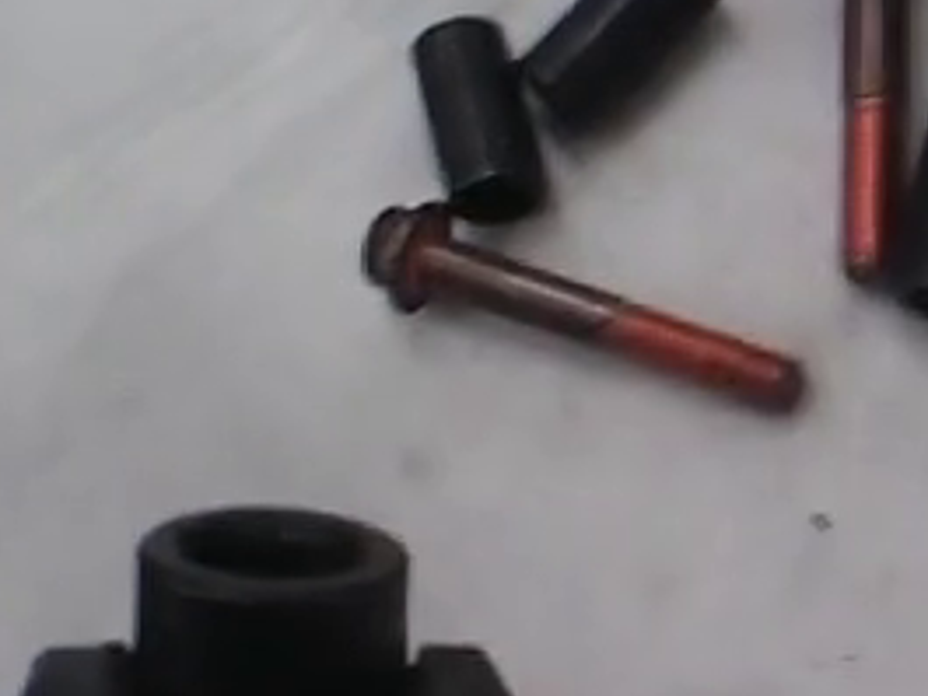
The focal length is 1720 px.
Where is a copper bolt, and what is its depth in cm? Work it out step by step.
Location: (414, 253)
Opposite edges: (368, 235), (776, 412)
Size in pixels = √((776 - 368)² + (412 - 235)²) = 445 px
True size ≈ 7.2 cm
Depth = focal length × true size / size in pixels = 1720 × 7.2 / 445 = 27.8 cm
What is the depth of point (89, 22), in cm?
35.1
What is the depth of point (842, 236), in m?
0.270
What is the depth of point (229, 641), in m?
0.104
